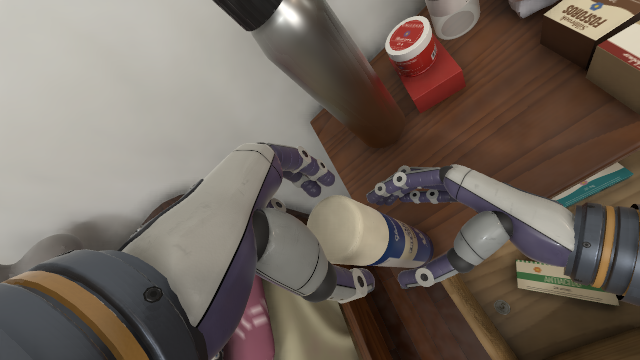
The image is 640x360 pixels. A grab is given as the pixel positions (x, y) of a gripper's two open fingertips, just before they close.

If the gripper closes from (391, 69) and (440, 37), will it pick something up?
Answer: Yes

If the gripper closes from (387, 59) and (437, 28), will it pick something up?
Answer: Yes

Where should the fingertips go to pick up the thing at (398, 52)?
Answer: [[391, 69], [440, 37]]

